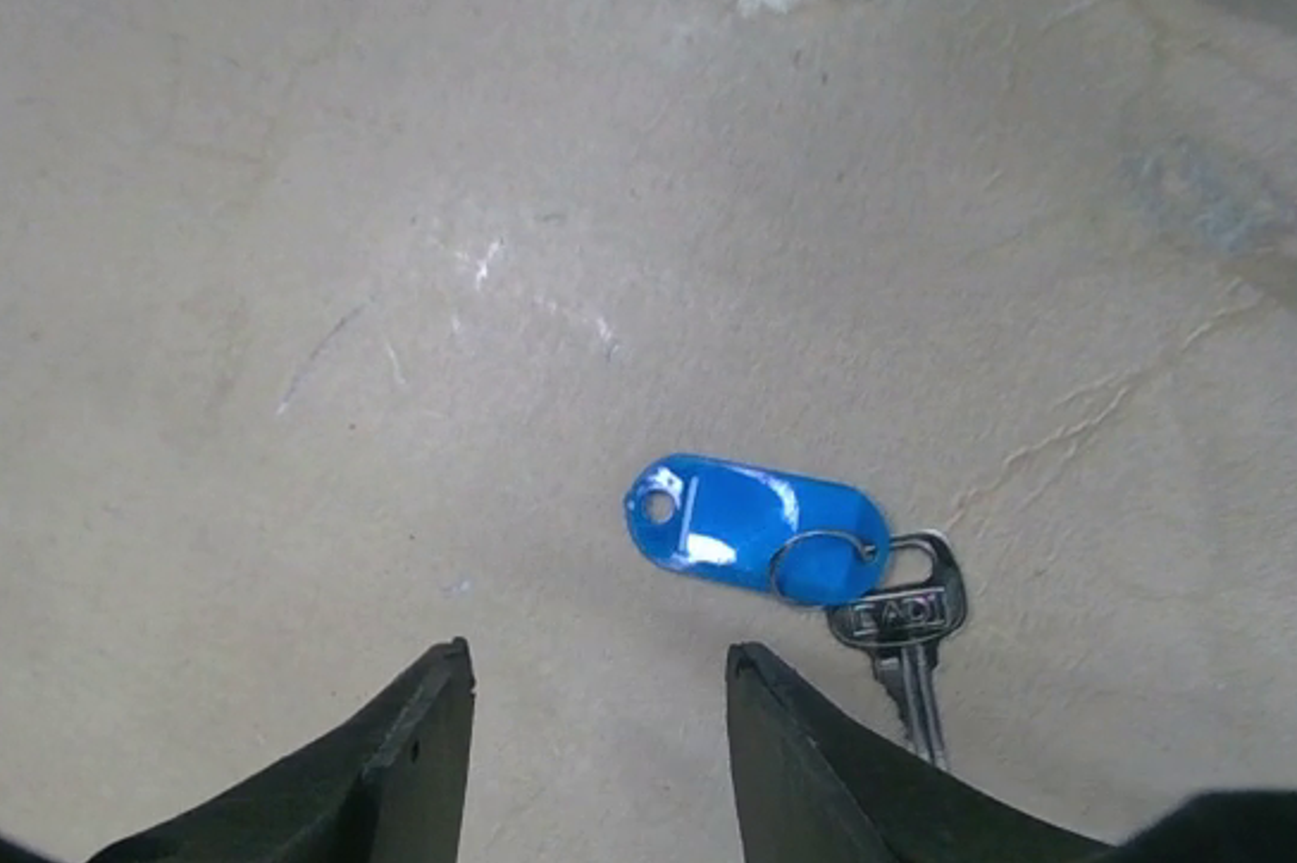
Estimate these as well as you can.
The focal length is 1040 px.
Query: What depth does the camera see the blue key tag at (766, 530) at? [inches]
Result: 7 inches
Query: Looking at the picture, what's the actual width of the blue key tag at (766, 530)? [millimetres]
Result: 22 millimetres
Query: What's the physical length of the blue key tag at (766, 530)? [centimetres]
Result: 5 centimetres
